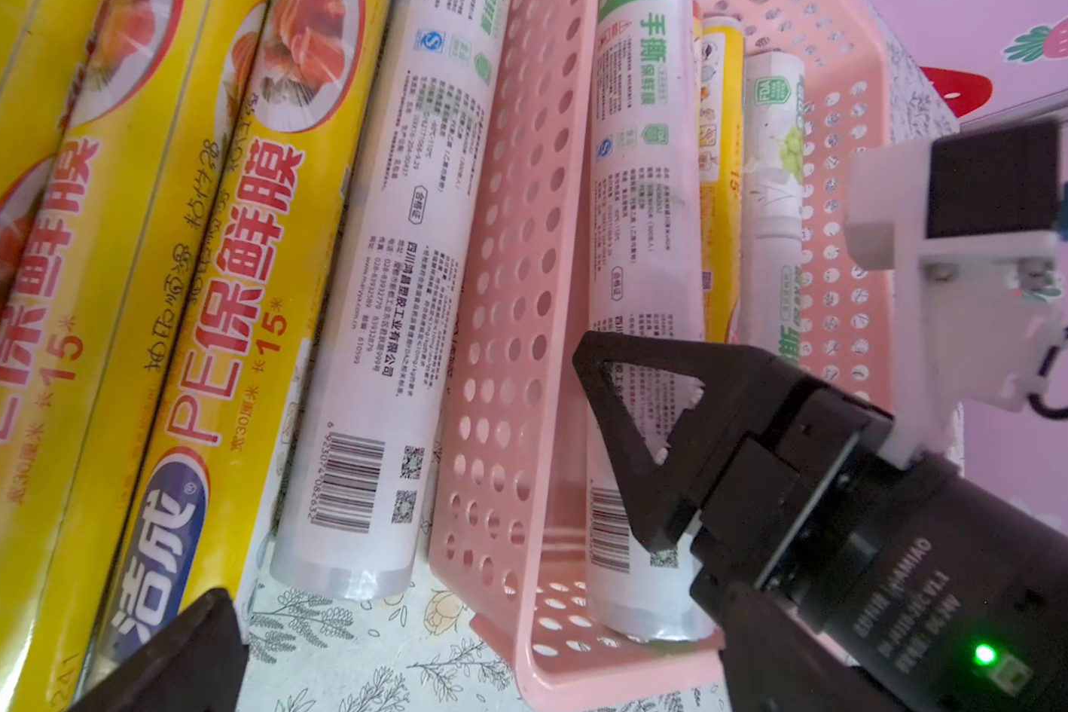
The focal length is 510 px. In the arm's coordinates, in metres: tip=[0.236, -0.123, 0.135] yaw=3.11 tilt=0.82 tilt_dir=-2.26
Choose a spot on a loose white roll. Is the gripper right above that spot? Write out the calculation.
Loose white roll: pixel (410, 203)
Spot straight below the gripper: (357, 519)
Gap right in the image: about 0.015 m
Gap up in the image: about 0.100 m
Image right, in the arm's axes = (cos(yaw), sin(yaw)) = (cos(3.11), sin(3.11)) = (-1.000, 0.032)
Image up, in the arm's axes = (-sin(yaw), cos(yaw)) = (-0.032, -1.000)
Move = gap right * image right + gap up * image up = 0.015 * (-1.000, 0.032) + 0.100 * (-0.032, -1.000) = (-0.018, -0.100) m
New position = tip + move = (0.236, -0.123) + (-0.018, -0.100) = (0.218, -0.223) m
Distance to move = sqrt((-0.018)^2 + (-0.100)^2) = 0.102 m
Lined up (within 0.02 m)? 0.102 >= 0.02, so no
